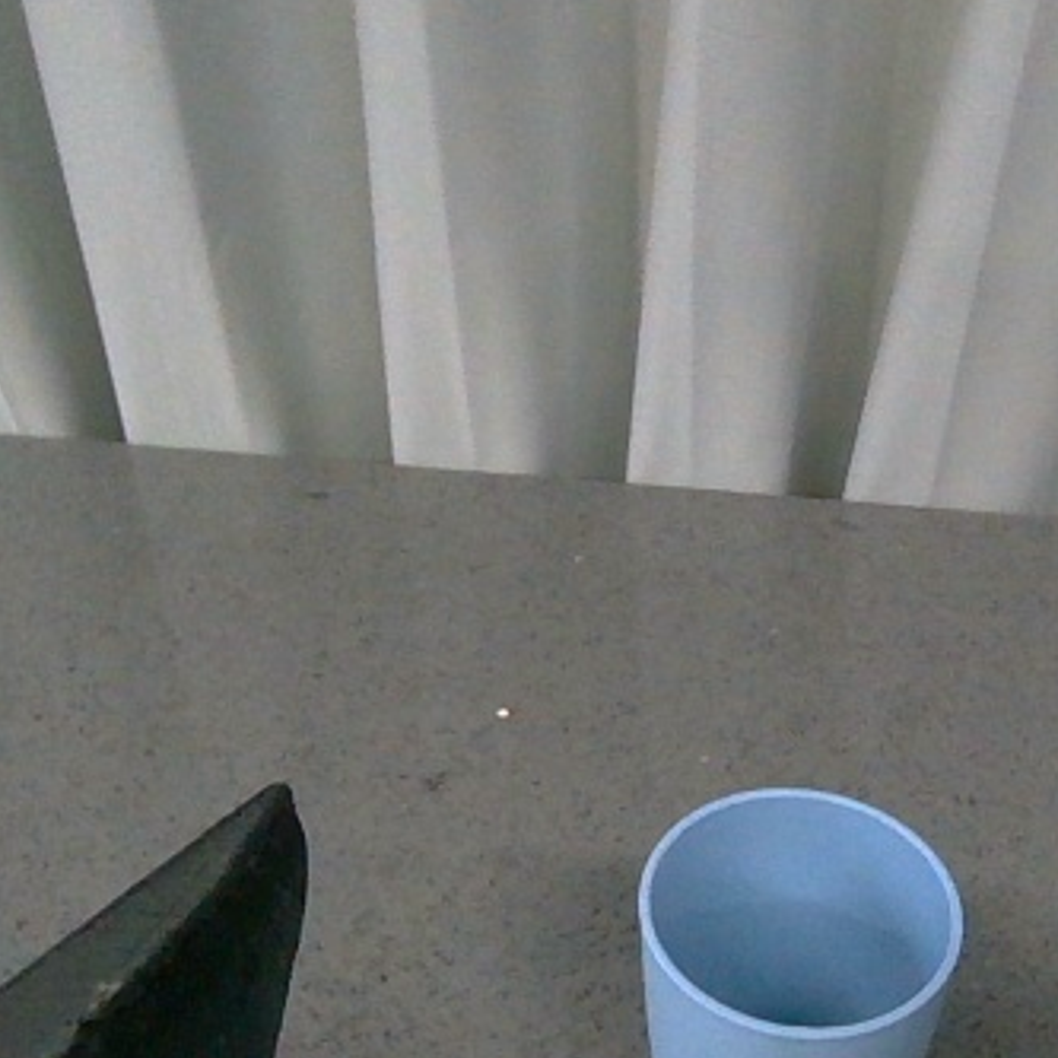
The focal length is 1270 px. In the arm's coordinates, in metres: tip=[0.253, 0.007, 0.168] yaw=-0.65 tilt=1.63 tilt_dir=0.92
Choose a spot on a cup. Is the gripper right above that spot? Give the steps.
Cup: at (802, 916)
Spot straight below the gripper: below the picture
Error right in the picture ~ 0.024 m
Error up in the picture ~ 0.197 m
Picture right, in the arm's axes = (cos(yaw), sin(yaw)) = (cos(-0.65), sin(-0.65)) = (0.796, -0.605)
Picture up, in the arm's axes = (-sin(yaw), cos(yaw)) = (0.605, 0.796)
Move = error right * picture right + error up * picture up = 0.024 * (0.796, -0.605) + 0.197 * (0.605, 0.796) = (0.138, 0.142) m
Target = tip + move = (0.253, 0.007) + (0.138, 0.142) = (0.391, 0.149) m
Distance to move = sqrt(0.138**2 + 0.142**2) = 0.198 m
Lined up (within 0.02 m)? 0.198 >= 0.02, so no
